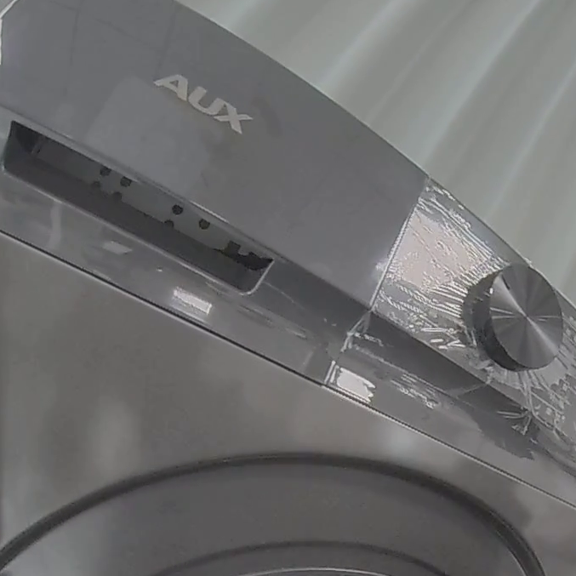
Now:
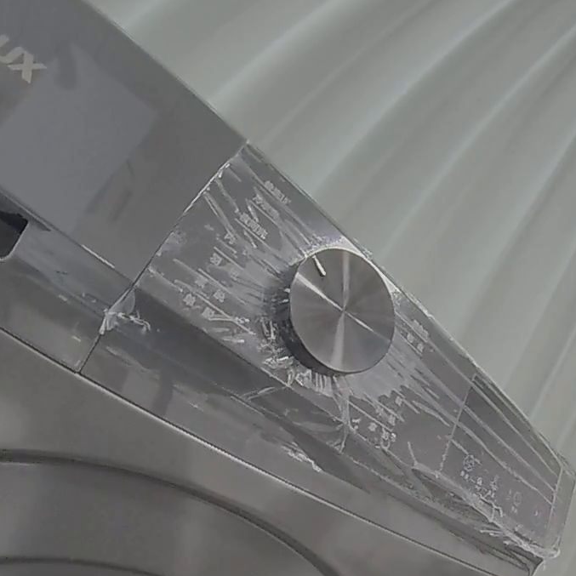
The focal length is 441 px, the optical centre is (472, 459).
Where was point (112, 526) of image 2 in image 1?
[347, 510]
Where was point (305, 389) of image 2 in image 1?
[500, 384]
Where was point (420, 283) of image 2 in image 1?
hidden
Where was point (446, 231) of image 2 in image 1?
[532, 212]
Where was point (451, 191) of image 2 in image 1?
[533, 173]
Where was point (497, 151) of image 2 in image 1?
[570, 127]
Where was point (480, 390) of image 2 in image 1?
out of view
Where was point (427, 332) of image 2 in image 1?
out of view
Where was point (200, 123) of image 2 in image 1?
[392, 163]
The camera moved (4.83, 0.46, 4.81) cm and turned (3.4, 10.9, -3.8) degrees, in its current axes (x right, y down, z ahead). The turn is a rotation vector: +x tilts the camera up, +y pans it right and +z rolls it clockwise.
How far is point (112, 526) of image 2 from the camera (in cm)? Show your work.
Same point in image 1: (347, 510)
Lens distortion: too large to triangulate
Depth by eye ≈ 15.7 cm
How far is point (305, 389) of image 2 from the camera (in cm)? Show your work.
Same point in image 1: (500, 384)
Lens distortion: too large to triangulate
Depth by eye ≈ 19.5 cm
